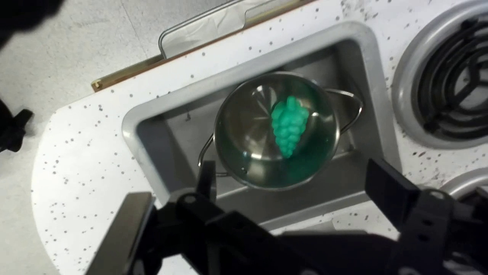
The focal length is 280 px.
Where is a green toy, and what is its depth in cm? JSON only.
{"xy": [289, 124], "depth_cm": 28.7}
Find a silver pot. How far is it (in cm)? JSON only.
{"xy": [244, 111], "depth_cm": 30.0}
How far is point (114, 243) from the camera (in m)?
0.089
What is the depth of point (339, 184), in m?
0.313
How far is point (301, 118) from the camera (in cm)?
28.5
